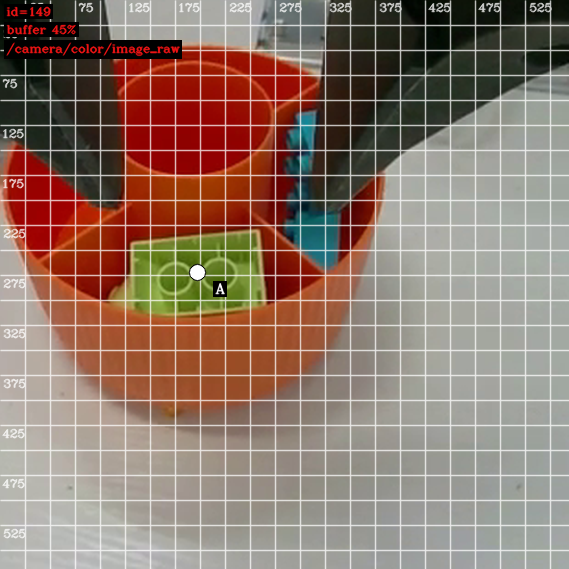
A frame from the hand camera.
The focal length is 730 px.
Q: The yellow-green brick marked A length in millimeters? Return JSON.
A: {"value_mm": 48}
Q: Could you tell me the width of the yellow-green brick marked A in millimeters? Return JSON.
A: {"value_mm": 29}
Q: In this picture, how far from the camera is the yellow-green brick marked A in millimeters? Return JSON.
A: {"value_mm": 259}
